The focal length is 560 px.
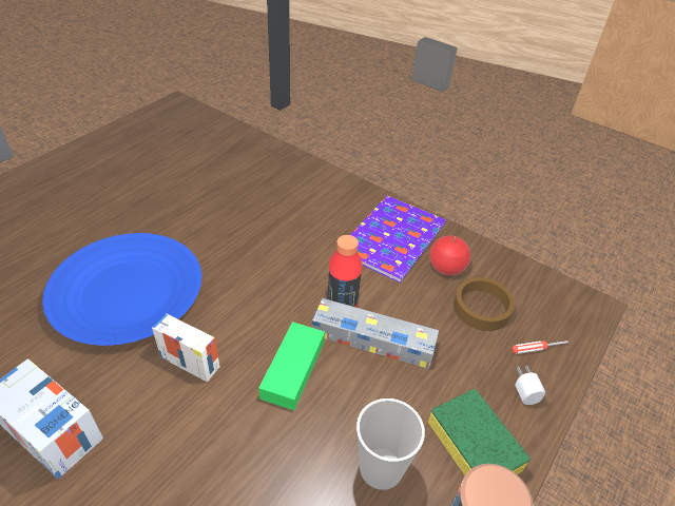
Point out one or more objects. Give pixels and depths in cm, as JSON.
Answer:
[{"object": "box", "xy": [187, 347], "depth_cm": 72.9}, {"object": "charger", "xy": [529, 387], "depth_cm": 74.7}, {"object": "block", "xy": [292, 366], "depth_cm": 76.0}]

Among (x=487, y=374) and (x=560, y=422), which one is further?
(x=487, y=374)

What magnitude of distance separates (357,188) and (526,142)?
1572 mm

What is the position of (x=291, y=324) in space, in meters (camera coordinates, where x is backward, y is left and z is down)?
(-0.812, 0.067, 0.104)

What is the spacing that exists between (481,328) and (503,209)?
1316 mm

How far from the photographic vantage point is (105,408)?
0.731 meters

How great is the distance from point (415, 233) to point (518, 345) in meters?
0.275

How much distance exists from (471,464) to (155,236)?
0.610 meters

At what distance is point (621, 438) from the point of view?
1.427m

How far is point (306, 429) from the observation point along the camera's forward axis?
724 millimetres

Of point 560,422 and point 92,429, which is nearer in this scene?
point 92,429

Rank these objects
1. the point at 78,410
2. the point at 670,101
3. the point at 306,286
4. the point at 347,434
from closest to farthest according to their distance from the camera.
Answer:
the point at 78,410 < the point at 347,434 < the point at 306,286 < the point at 670,101

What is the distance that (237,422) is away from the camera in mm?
727

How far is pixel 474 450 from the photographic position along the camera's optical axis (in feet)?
2.228

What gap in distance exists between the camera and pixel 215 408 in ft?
2.425

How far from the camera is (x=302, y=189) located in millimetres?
1087

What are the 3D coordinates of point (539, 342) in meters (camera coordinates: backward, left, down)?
(-0.830, -0.302, 0.133)

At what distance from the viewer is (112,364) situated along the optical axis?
0.780 m
